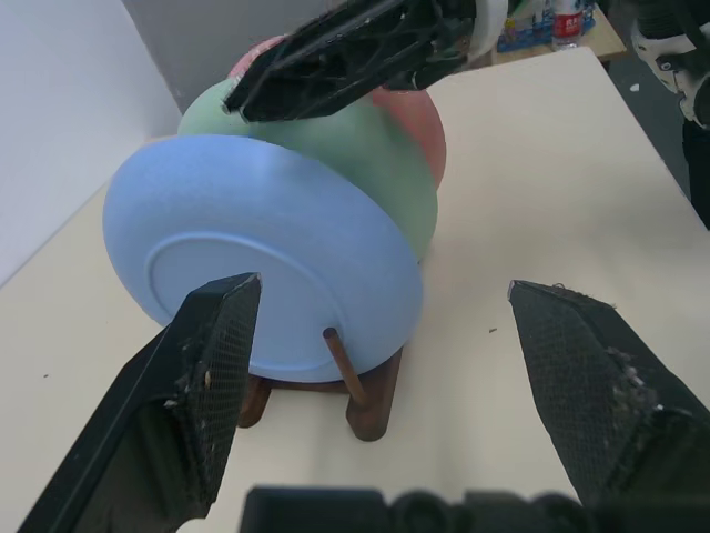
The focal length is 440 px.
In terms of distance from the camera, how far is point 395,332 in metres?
0.22

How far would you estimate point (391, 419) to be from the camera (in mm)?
277

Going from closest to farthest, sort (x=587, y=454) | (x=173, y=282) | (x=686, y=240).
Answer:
(x=587, y=454) < (x=173, y=282) < (x=686, y=240)

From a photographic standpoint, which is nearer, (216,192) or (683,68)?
(216,192)

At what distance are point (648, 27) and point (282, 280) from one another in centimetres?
24.2

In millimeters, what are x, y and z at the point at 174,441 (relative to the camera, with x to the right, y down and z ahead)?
(-26, 25, 63)

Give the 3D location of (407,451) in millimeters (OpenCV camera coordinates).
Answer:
(32, 109, 260)

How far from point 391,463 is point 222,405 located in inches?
8.29

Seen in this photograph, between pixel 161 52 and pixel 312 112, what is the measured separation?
2.690 feet

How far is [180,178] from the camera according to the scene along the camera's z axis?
17.5 cm

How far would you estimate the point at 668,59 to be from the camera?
9.52 inches

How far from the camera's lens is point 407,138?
250 millimetres

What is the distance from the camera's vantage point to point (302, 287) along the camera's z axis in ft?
0.63

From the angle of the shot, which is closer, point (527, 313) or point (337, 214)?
point (527, 313)

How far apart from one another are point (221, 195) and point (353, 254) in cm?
5.8

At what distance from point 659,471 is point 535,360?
0.03 m

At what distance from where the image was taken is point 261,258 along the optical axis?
0.608 feet

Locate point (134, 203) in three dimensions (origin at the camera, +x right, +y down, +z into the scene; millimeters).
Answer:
(-95, -28, 188)

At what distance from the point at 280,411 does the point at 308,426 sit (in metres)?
0.03

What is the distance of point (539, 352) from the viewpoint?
0.294ft

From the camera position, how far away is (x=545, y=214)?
37.1 cm

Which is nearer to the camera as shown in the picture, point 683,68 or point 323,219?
point 323,219

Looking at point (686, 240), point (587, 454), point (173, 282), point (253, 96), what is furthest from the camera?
point (686, 240)
